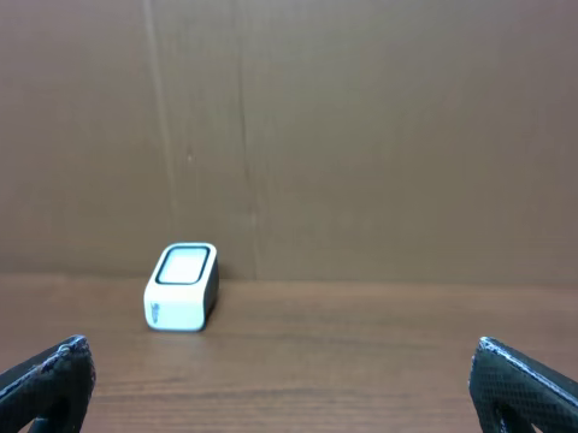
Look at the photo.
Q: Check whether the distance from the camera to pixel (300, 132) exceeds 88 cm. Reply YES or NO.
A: NO.
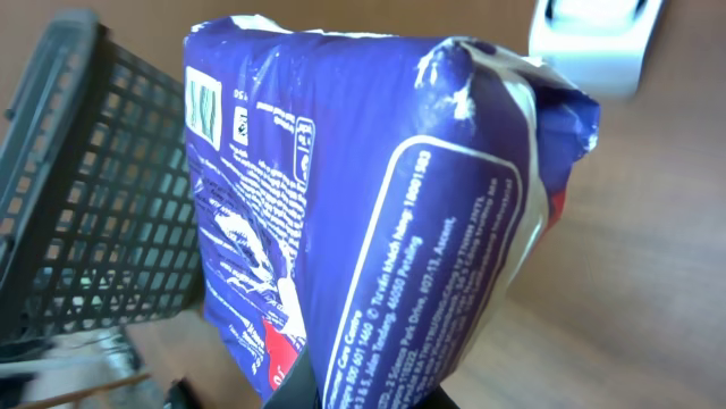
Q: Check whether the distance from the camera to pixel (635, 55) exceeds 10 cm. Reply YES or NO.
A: YES.
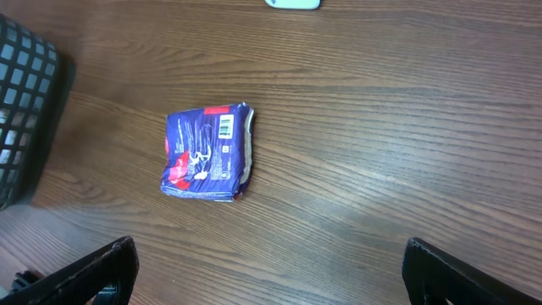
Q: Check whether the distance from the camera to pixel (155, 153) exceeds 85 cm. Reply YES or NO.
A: NO.
